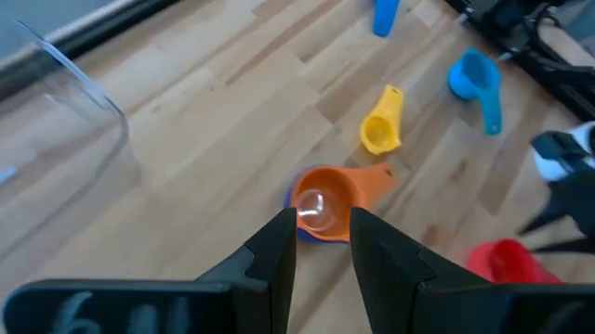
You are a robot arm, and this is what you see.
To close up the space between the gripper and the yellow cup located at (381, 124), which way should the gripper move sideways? Right
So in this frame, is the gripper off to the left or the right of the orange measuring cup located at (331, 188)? Left
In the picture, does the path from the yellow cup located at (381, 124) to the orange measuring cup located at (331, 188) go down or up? Down
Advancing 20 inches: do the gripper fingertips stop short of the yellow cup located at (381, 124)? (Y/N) N
